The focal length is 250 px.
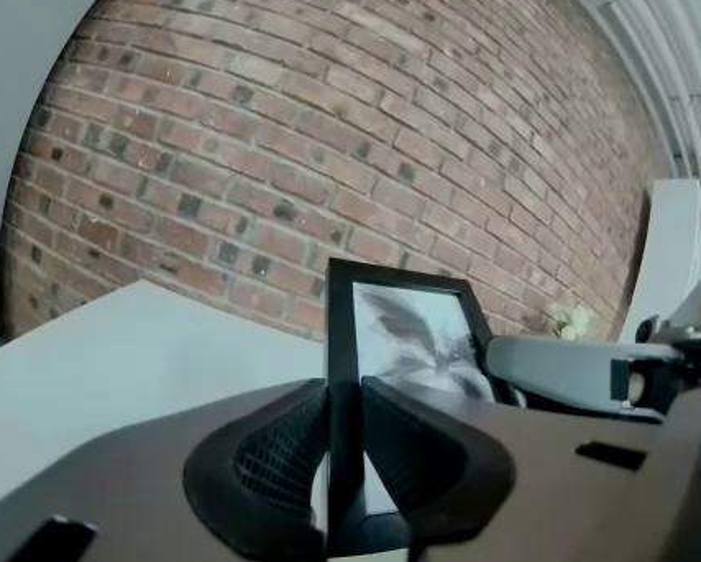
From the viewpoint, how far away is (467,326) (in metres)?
0.144

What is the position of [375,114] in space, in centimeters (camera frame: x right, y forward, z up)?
(5.1, 43.1, 33.1)

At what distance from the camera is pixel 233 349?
351mm

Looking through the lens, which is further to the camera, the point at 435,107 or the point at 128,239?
the point at 435,107

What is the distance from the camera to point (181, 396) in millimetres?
219

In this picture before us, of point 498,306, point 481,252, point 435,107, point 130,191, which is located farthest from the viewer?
point 498,306

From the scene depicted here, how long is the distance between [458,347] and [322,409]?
86 mm

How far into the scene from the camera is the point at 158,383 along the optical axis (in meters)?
0.216

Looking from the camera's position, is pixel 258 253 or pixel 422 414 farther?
pixel 258 253

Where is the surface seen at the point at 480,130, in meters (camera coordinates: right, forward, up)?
(0.312, 0.492, 0.354)

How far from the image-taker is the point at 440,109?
18.07 inches

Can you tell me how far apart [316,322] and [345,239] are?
0.179 meters

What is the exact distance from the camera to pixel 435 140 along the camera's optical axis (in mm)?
473

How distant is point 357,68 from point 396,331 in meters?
0.527

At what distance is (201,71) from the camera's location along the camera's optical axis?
1.088ft

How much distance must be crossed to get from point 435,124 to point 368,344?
53.2 cm

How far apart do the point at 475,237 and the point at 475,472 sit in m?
0.590

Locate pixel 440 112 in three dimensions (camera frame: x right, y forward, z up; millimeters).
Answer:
(202, 461, 369)

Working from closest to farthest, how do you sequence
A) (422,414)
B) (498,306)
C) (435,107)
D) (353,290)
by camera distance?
(422,414), (353,290), (435,107), (498,306)

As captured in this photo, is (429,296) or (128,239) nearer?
(429,296)

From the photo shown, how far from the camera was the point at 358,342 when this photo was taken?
4.98 inches

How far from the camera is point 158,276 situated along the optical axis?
40.2cm

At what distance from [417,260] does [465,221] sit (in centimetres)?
15.2
